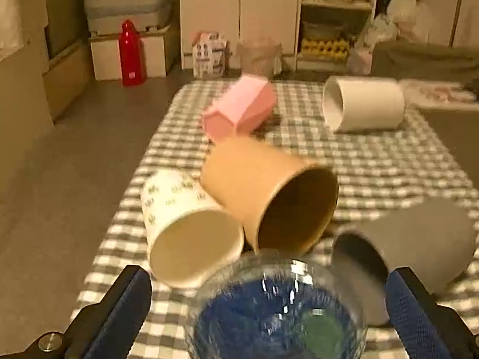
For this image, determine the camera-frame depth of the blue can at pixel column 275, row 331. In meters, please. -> about 0.120 m
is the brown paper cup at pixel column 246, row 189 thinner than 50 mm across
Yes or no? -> no
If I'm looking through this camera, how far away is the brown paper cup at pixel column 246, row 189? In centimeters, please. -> about 24.9 cm
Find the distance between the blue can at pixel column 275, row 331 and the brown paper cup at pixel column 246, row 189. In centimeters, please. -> about 13.9 cm
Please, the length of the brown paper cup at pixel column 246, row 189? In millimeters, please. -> about 115 mm
